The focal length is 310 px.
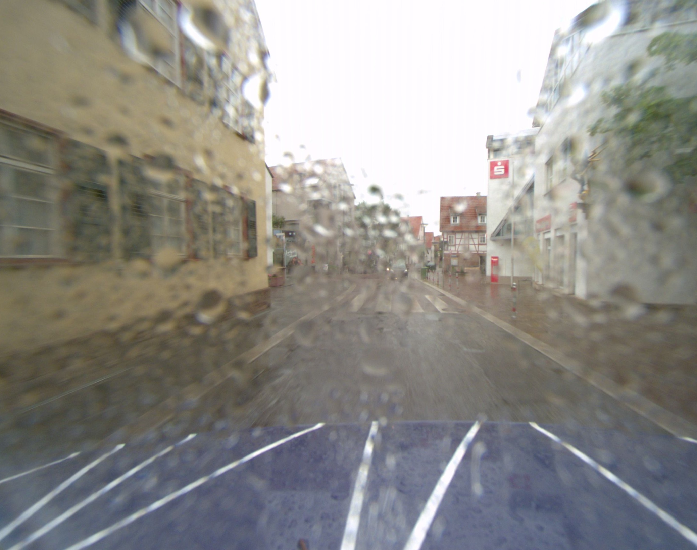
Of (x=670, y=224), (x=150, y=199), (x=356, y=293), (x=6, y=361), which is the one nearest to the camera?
(x=6, y=361)

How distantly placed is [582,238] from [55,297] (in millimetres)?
12711

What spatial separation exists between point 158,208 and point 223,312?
2533mm

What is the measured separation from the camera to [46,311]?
12.4 ft

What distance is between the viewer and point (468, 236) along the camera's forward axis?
124ft

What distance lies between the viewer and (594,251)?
8.98m

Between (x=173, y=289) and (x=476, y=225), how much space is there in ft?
124

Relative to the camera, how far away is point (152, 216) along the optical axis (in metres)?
5.39

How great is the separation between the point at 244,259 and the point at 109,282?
3741 mm

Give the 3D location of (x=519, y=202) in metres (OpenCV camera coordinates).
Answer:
(10.63, -4.47, 17.92)

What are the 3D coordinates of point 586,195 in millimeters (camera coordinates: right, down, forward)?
(7296, -2443, 8668)

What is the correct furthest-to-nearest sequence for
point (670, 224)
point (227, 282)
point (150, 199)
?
point (670, 224) > point (227, 282) > point (150, 199)

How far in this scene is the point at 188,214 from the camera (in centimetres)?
605

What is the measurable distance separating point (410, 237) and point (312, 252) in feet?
143

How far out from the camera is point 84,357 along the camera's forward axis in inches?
163

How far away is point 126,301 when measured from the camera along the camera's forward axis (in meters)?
4.78

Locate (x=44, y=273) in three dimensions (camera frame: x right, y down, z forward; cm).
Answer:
(-346, -2, 385)

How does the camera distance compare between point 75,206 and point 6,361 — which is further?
point 75,206

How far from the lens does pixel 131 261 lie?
477 centimetres

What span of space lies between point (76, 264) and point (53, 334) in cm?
84

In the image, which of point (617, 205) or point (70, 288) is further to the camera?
point (617, 205)

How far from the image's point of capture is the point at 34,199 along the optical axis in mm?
3892
